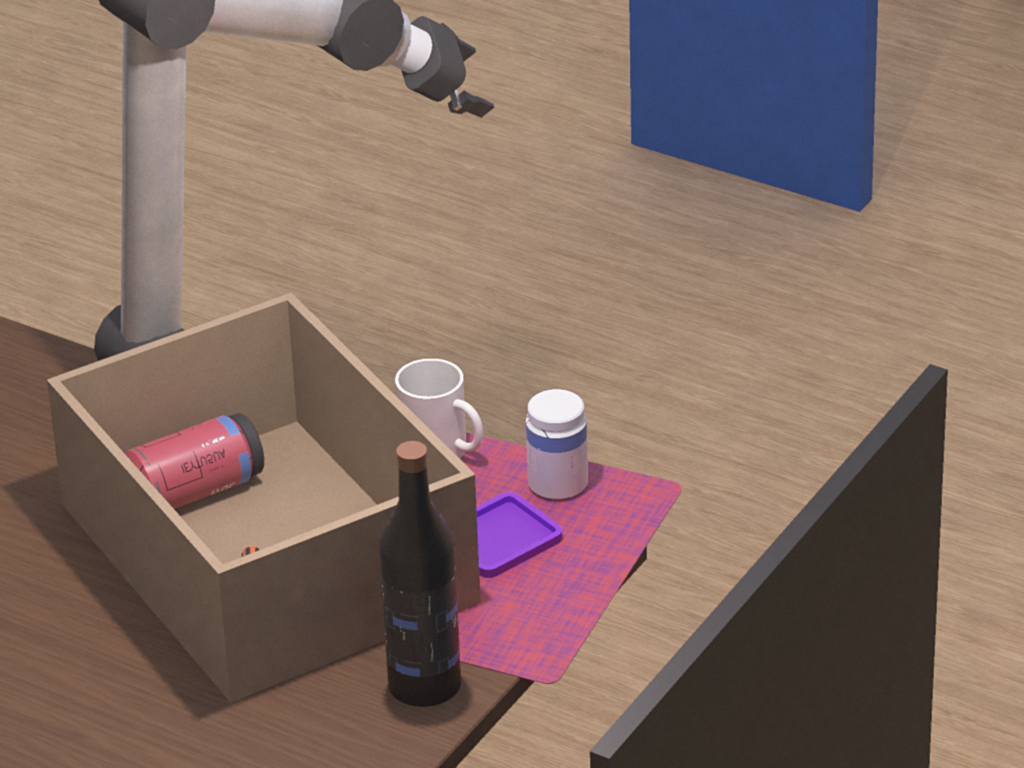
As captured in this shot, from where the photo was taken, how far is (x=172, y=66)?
403.3cm

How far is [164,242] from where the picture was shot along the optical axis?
163.03 inches

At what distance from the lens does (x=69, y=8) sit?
6.621m

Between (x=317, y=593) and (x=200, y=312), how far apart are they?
78.56 inches

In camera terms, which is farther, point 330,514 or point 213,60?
point 213,60

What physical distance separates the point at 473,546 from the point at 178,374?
418mm

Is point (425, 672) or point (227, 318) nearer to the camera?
point (425, 672)

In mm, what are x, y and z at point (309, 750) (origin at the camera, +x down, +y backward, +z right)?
(372, -3852, -205)

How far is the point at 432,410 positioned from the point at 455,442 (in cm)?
5.8

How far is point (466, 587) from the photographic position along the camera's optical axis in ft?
13.167

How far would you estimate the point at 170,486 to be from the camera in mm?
4128

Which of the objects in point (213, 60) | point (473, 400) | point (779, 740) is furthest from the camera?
point (213, 60)

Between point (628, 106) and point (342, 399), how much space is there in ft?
7.309

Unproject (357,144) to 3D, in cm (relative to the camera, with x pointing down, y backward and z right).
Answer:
(-39.3, -623.2, -25.3)

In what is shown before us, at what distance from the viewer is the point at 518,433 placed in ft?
18.283

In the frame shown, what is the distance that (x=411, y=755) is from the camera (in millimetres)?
3842

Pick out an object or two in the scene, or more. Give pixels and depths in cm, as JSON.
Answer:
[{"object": "jar", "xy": [201, 459], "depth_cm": 414.3}, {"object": "mug", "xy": [439, 402], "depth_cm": 418.0}]

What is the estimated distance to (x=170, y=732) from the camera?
152.81 inches
